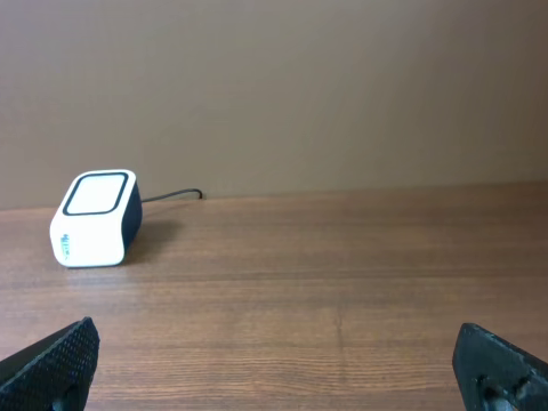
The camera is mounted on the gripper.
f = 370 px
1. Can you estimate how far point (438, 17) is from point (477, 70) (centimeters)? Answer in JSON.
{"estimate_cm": 10.2}
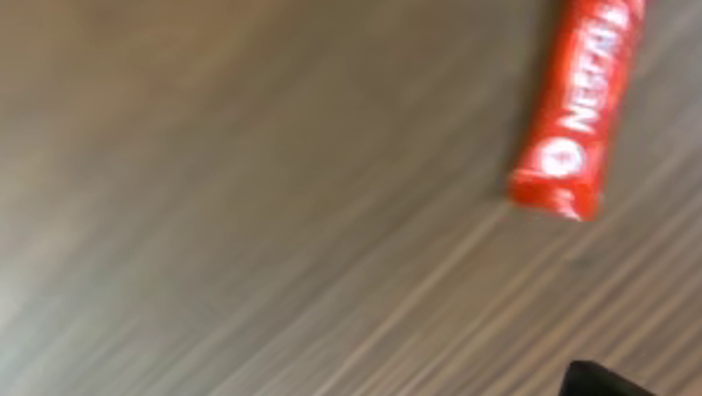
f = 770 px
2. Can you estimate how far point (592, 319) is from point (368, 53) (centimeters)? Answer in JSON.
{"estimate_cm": 14.1}
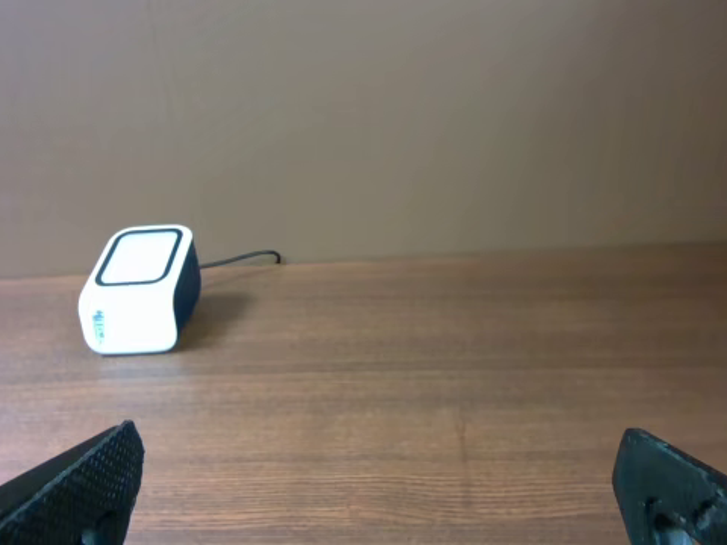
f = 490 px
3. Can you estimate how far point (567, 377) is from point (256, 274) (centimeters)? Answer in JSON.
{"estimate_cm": 38.5}
